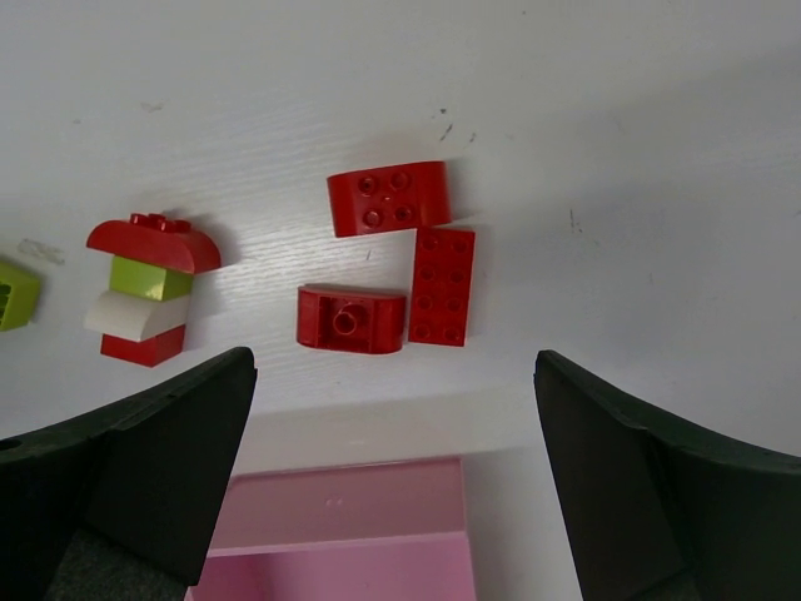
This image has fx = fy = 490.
Does the wider pink tray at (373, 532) lie left or right of the jaws? Answer: Left
